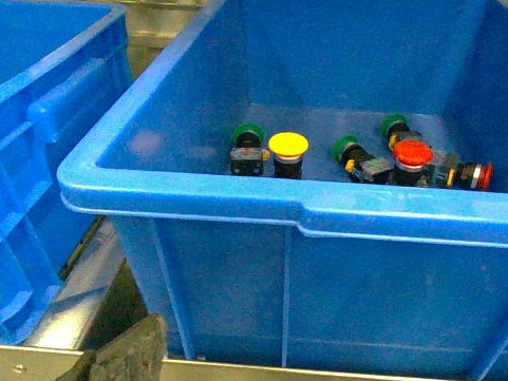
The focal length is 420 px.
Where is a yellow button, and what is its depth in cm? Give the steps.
Position in the image: (289, 145)
Edge pixels: (269, 145), (308, 145)
Size in the image = 308 - 269 = 39 px
Actual size: about 4.1 cm
Depth = focal length * actual size / size in the image = 420 * 4.1 / 39 = 44.2 cm
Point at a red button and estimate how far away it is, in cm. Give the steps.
Position in the image: (413, 153)
Edge pixels: (394, 153), (432, 153)
Size in the image = 432 - 394 = 38 px
Actual size: about 4.0 cm
Depth = focal length * actual size / size in the image = 420 * 4.0 / 38 = 44.2 cm
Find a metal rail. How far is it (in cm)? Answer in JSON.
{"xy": [19, 369], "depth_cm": 28.0}
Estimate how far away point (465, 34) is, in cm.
56.4
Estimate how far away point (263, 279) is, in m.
0.231
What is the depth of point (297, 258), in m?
0.217
